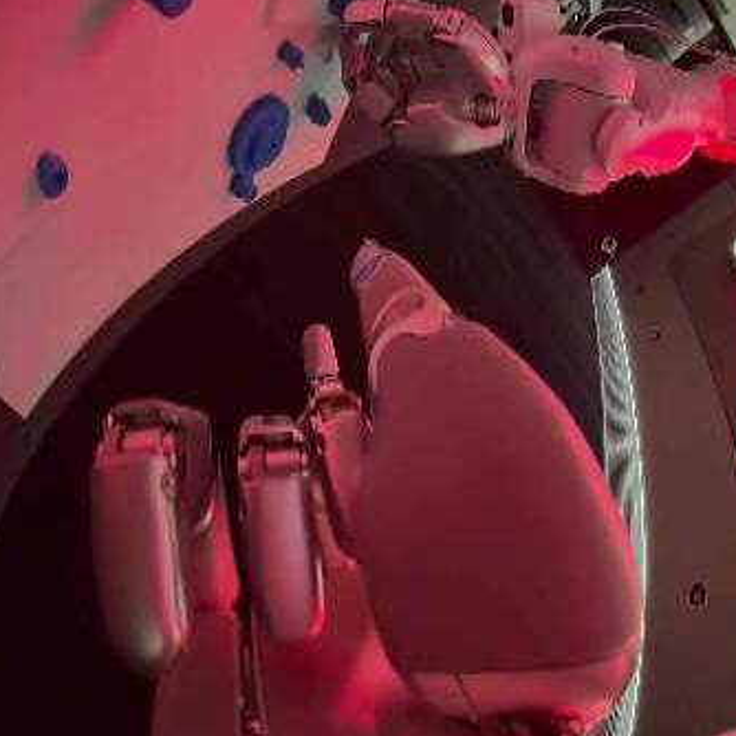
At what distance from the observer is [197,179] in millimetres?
196

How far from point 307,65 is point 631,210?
9.701ft

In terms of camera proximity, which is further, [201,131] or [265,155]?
[265,155]

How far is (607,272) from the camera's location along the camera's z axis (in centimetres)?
202.4

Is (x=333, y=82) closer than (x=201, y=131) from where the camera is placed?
No

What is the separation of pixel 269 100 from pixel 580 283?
2.553 m

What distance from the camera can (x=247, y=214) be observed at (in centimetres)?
30.8

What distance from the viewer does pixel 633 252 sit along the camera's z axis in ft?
6.141

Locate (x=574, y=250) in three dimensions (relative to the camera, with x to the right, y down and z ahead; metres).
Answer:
(1.805, -0.876, 2.154)

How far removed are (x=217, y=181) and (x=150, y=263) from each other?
0.077 metres

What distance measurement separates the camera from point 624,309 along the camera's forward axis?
166.7 cm

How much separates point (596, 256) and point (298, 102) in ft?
9.438

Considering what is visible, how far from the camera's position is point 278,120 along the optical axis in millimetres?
209

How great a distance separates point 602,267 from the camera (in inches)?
83.16

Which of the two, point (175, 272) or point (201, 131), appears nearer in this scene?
point (201, 131)

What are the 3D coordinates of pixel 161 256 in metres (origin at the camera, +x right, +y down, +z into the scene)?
(-0.175, -0.076, 0.213)

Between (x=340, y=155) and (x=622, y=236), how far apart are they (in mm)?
2819

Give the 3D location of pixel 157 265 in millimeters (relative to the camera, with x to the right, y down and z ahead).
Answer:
(-180, -71, 214)

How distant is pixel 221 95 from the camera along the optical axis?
0.158 m

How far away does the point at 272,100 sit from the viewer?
0.641 ft

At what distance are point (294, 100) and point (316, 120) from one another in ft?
0.104
